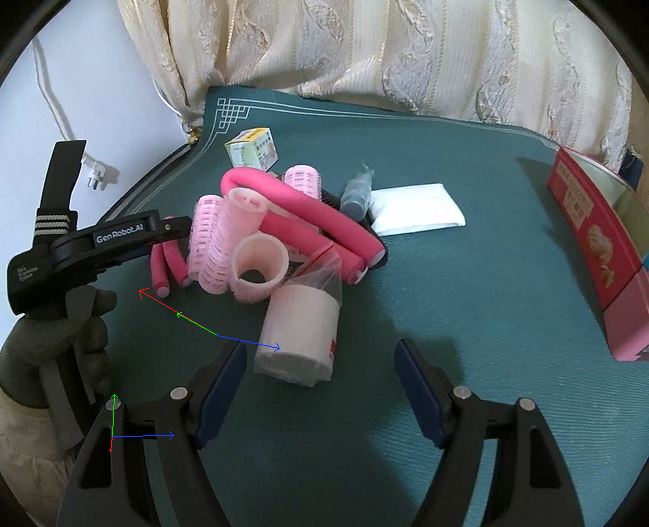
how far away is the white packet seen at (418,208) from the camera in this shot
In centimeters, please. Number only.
17.2
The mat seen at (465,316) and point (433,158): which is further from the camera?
point (433,158)
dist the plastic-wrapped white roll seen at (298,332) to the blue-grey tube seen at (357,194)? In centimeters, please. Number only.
10.2
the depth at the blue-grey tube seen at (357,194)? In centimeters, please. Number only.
16.0
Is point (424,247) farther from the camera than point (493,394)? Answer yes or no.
Yes.
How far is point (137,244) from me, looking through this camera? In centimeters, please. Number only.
13.0
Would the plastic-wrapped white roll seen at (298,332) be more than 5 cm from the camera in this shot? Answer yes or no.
Yes.
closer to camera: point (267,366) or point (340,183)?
point (267,366)
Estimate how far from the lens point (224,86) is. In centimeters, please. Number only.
36.7
